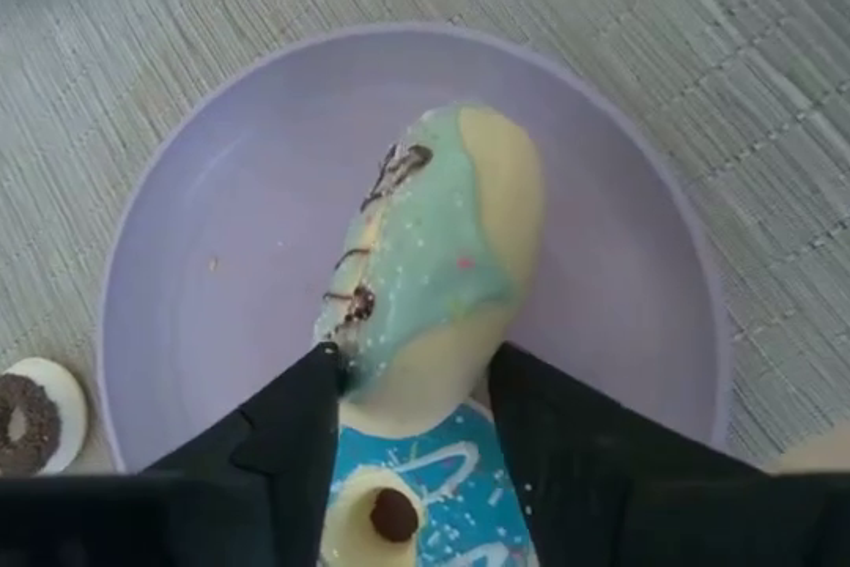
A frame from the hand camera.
1. State the lateral offset of the lilac plate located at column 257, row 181 with respect to the gripper tips. No need to be exact. Write numbers in words.
Left five centimetres.
2. Up or down relative to the camera picture to get the arm pointing at the donut located at column 33, row 396?
Down.
3. Measure the sideways offset of the donut located at column 33, row 396 from the jaws. No need to be exact. Write numbers in words.
Left fifteen centimetres.
4. How much farther forward along the gripper's pointing direction is the donut located at column 33, row 396 than the fingertips? No need to be exact. Write numbers in words.
Eight centimetres.
5. How far to go forward till I'm level with the lilac plate? No need to be exact. Write numbers in words.
Ten centimetres.
